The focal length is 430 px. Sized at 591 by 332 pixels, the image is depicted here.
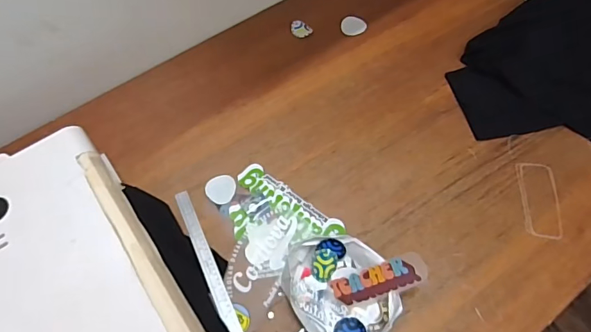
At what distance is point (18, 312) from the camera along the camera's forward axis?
1.894 feet

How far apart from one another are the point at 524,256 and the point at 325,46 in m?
0.611

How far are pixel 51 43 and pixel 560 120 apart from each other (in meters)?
1.067

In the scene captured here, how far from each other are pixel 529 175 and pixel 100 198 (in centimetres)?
78.9

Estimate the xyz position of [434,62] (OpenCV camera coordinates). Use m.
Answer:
(0.321, -0.243, 1.001)

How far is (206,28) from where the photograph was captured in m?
1.031

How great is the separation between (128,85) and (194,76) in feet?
0.511

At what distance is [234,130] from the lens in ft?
3.022

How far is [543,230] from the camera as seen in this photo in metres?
0.819

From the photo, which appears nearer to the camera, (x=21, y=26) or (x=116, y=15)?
(x=21, y=26)

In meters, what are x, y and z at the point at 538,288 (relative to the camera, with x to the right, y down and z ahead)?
(0.414, 0.206, 0.774)

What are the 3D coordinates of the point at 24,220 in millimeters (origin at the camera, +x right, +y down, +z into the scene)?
(-411, 82, 639)

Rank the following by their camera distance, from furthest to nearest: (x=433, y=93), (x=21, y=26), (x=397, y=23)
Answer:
(x=397, y=23)
(x=433, y=93)
(x=21, y=26)

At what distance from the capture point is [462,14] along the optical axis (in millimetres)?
1079

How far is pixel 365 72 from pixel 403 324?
0.538 meters

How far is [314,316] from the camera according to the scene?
73.4cm

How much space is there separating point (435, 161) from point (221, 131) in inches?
17.67

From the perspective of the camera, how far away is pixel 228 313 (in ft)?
2.436

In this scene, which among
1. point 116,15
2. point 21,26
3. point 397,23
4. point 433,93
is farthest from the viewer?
point 397,23

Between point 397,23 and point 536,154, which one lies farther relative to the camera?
point 397,23

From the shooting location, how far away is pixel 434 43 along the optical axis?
1032 millimetres

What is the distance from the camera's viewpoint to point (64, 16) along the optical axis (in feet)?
2.583

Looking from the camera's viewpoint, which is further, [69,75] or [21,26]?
[69,75]
